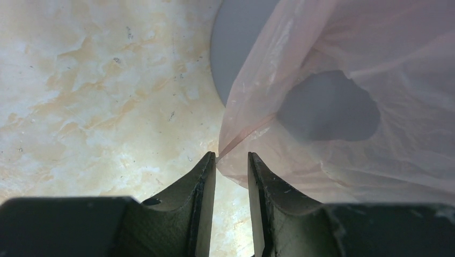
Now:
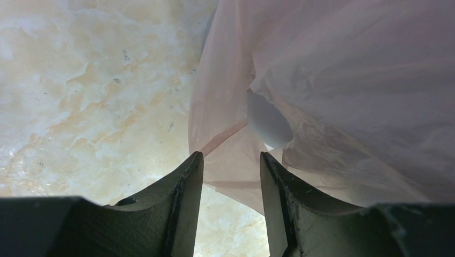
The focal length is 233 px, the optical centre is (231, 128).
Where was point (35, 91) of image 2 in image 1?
[18, 63]
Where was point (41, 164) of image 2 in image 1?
[21, 149]
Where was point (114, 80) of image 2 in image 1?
[113, 59]
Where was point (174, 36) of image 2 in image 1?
[183, 18]
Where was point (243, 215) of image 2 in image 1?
[236, 211]
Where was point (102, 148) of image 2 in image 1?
[95, 134]
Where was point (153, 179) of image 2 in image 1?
[149, 172]
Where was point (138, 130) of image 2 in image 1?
[136, 117]
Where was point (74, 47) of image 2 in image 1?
[70, 17]
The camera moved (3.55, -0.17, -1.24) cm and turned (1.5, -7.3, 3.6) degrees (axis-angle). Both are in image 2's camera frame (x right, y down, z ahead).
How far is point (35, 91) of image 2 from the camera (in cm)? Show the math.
In image 1: (18, 63)
Lens distortion: small
With the camera's turn undone = (18, 63) rotated by (-1.5, 7.3, -3.6) degrees = (65, 87)
Disparity in x = 65 − 35 = 30 px
Pixels from centre = 65 − 231 = -166 px
Depth = (focal length × move right − pixels from centre × move ahead) / disparity = (233 × 3.55 − (-166) × (-1.24)) / 30 = (827.15 − 205.84) / 30 = 621.31 / 30 = 20.7 cm
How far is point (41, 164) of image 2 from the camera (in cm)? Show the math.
In image 1: (21, 149)
Lens distortion: small
With the camera's turn undone = (21, 149) rotated by (-1.5, 7.3, -3.6) degrees = (71, 164)
Disparity in x = 71 − 41 = 30 px
Pixels from centre = 71 − 231 = -160 px
Depth = (focal length × move right − pixels from centre × move ahead) / disparity = (233 × 3.55 − (-160) × (-1.24)) / 30 = (827.15 − 198.4) / 30 = 628.75 / 30 = 21.0 cm
